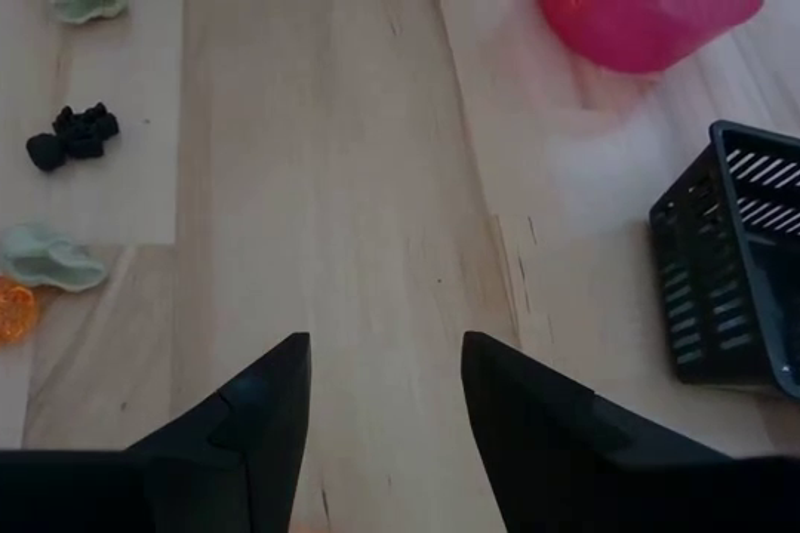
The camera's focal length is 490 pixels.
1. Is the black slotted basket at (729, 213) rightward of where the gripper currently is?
Yes.
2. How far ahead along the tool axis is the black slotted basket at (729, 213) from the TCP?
About 0.083 meters.
